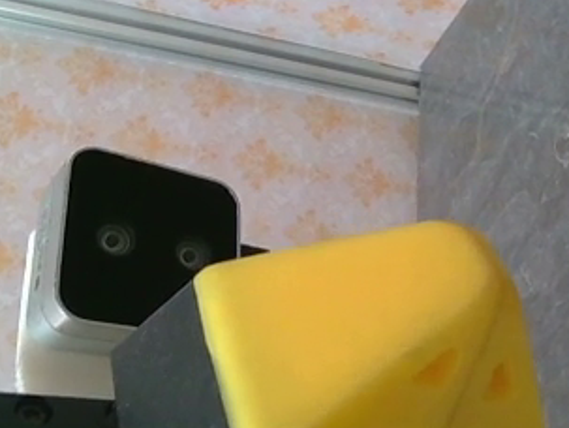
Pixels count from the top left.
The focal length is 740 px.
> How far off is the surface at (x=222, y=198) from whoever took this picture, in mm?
182 millimetres
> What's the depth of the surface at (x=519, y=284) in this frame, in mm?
504 millimetres
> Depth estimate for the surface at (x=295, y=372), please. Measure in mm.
87 millimetres
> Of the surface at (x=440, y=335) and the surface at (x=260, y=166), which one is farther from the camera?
The surface at (x=260, y=166)
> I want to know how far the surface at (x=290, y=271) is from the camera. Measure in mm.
97 millimetres
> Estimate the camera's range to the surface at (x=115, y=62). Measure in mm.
818 millimetres
